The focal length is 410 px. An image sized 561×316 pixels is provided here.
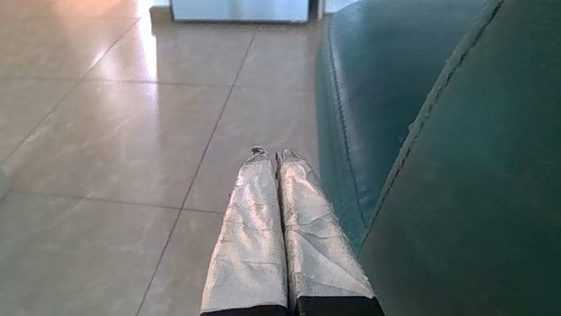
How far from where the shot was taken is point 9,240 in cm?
95.7

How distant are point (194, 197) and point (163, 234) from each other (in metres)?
0.14

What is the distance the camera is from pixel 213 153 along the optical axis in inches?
48.11

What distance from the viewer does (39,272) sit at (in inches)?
34.88

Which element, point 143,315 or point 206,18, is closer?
point 143,315

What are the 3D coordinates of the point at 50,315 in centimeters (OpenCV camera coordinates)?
(-48.4, 33.0, 80.3)

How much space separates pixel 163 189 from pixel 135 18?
1.30m

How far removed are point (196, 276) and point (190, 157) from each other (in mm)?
428

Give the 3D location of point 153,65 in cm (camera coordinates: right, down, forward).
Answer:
(-51.5, -37.5, 165.9)

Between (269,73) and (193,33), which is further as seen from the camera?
(193,33)

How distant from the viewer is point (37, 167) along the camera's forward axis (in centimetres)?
117.4

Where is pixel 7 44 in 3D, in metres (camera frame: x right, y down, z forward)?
(-1.294, -0.545, 1.876)

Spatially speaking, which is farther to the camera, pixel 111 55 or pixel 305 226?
pixel 111 55

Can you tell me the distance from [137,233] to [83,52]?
3.747ft

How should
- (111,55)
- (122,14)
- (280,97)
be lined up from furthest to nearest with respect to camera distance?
(122,14), (111,55), (280,97)

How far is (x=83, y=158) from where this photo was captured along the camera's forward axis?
3.958 feet

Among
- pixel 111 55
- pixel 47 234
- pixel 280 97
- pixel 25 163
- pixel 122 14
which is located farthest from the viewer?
pixel 122 14

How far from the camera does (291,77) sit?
156.6 cm

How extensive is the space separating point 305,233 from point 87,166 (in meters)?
1.22

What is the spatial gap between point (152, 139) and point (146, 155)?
0.260 ft

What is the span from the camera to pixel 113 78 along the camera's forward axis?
1582 millimetres

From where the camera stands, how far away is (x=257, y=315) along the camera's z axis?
7.6 centimetres

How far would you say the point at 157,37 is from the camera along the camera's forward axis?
1861 millimetres
